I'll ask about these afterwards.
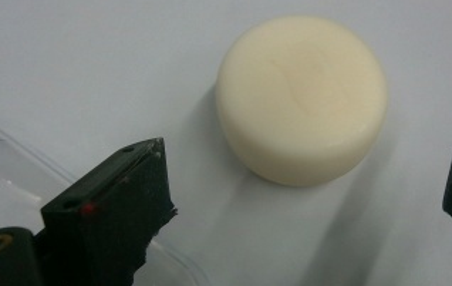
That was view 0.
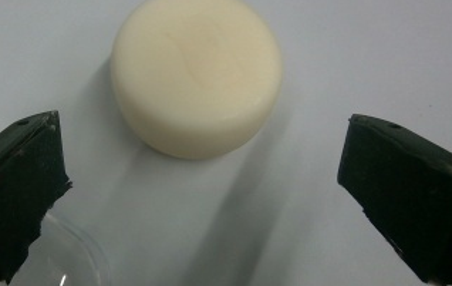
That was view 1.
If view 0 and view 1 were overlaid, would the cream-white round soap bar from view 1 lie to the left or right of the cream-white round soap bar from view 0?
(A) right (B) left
(B) left
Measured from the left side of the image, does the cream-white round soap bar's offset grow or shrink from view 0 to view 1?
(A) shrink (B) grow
(A) shrink
